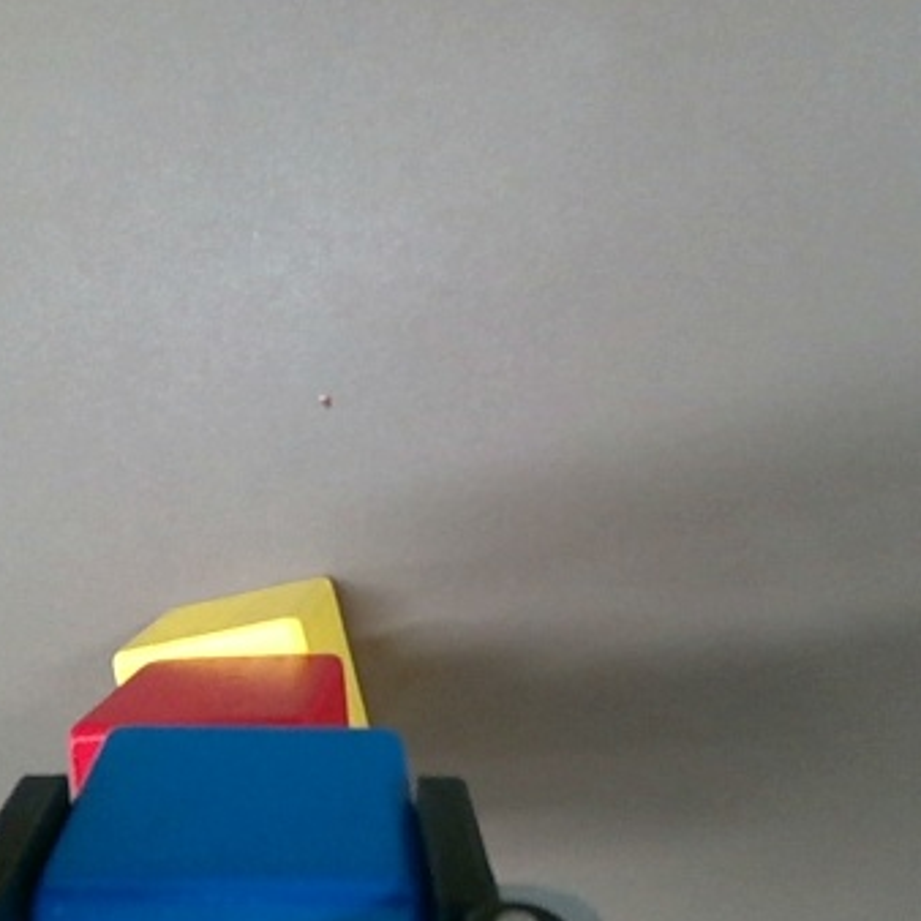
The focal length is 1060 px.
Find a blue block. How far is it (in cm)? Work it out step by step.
Position in the image: (230, 911)
Opposite edges: (34, 915), (423, 915)
Size in the image = 423 - 34 = 389 px
Physical size ≈ 4.7 cm
Depth = focal length · physical size / size in the image = 1060 · 4.7 / 389 = 12.8 cm
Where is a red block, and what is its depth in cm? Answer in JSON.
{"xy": [284, 688], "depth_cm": 21.3}
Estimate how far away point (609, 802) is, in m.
0.289
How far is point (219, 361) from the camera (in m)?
0.295
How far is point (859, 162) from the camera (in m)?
0.262
